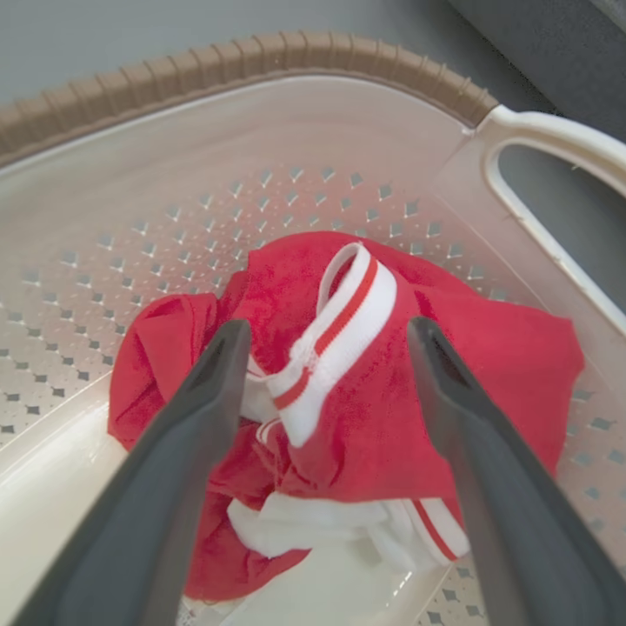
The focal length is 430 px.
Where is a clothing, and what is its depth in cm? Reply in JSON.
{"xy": [334, 475], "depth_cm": 12.8}
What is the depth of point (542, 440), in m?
0.153
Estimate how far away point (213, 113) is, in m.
0.132
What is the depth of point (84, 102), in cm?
10.3
